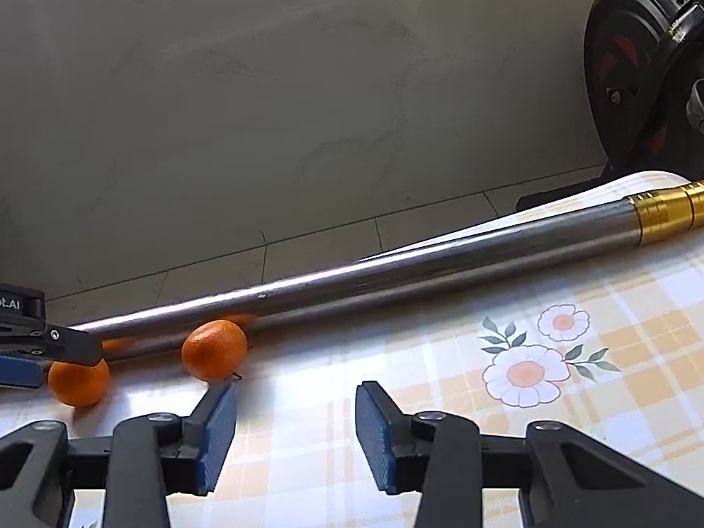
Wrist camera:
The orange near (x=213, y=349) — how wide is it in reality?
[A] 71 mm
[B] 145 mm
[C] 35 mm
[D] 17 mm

[C]

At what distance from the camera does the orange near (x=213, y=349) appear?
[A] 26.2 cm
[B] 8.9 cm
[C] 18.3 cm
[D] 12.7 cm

[A]

